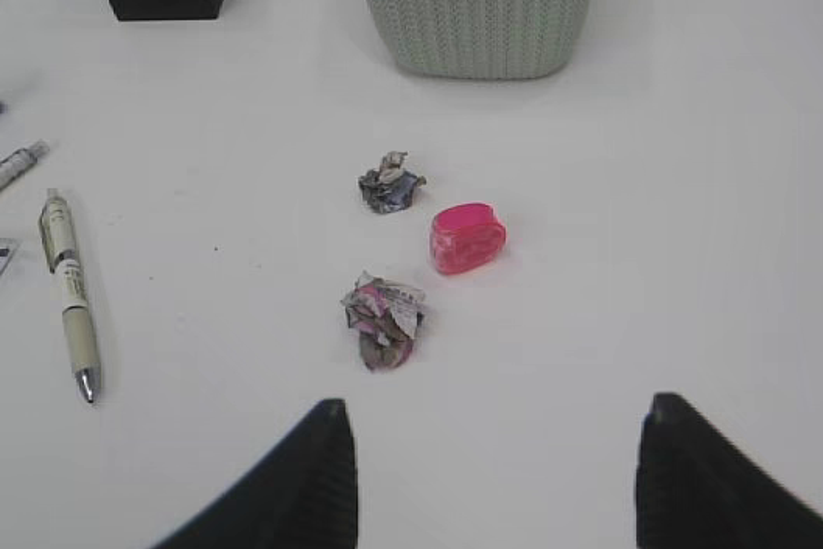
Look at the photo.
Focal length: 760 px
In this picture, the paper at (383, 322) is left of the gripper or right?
left
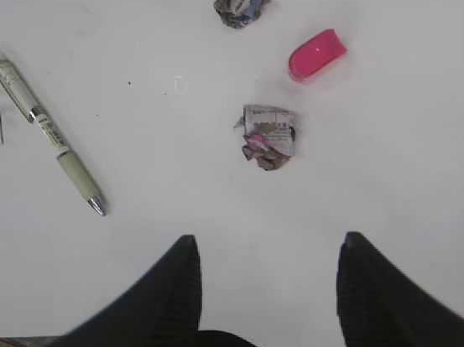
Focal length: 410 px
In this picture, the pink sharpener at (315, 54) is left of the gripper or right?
right
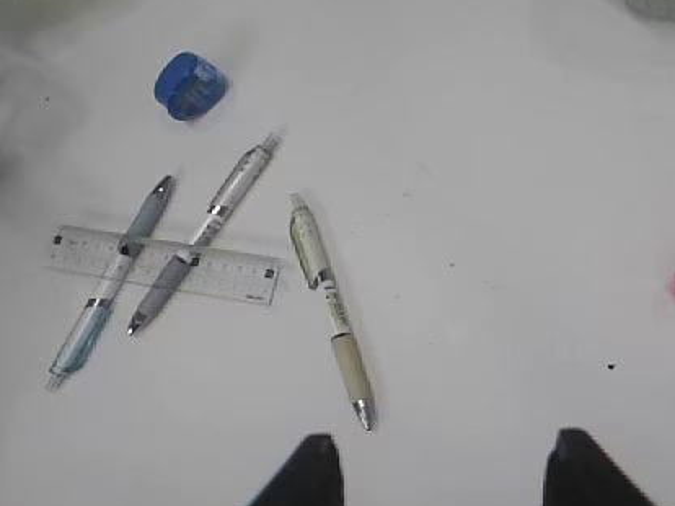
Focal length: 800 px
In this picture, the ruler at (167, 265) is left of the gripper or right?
left
